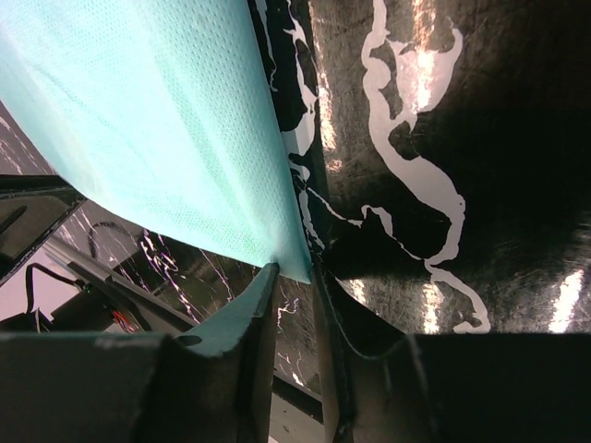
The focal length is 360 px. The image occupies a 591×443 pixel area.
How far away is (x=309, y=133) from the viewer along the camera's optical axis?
0.362ft

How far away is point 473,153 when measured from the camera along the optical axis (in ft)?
0.273

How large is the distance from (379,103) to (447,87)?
0.057 feet

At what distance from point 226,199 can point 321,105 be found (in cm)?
6.2

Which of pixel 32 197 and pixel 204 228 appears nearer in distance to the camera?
pixel 204 228

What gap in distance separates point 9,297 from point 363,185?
0.815 metres

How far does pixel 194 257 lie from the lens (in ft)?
0.750

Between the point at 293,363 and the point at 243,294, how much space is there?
13.8 cm

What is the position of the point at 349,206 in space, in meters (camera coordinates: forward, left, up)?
(0.118, -0.016, 0.006)

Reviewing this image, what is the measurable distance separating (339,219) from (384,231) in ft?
0.056

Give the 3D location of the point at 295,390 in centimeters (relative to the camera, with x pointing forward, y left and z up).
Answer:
(26.6, 0.3, -12.2)

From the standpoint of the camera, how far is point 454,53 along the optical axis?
0.074m

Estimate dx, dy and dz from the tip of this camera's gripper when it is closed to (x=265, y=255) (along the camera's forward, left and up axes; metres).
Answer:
(0.006, 0.013, 0.007)

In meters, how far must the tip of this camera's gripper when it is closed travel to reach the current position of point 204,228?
0.052

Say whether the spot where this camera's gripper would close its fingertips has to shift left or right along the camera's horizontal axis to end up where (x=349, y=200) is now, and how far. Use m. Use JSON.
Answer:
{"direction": "right", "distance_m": 0.018}

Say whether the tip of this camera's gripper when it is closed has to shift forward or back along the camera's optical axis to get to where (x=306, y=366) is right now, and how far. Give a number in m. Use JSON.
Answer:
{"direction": "forward", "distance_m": 0.071}

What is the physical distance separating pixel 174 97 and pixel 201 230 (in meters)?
0.068

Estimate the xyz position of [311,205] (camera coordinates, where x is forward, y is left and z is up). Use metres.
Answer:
(0.129, -0.004, 0.007)

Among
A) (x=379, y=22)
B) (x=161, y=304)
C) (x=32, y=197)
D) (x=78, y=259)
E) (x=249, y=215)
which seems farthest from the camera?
(x=78, y=259)

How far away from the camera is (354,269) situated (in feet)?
0.446

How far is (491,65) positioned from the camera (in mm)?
71

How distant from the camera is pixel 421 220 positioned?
0.339 ft

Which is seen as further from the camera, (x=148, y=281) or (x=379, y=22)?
(x=148, y=281)

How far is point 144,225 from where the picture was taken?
0.683ft

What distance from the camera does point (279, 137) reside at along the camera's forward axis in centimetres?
11.7

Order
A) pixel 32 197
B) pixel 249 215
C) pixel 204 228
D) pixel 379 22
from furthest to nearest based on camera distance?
pixel 32 197, pixel 204 228, pixel 249 215, pixel 379 22
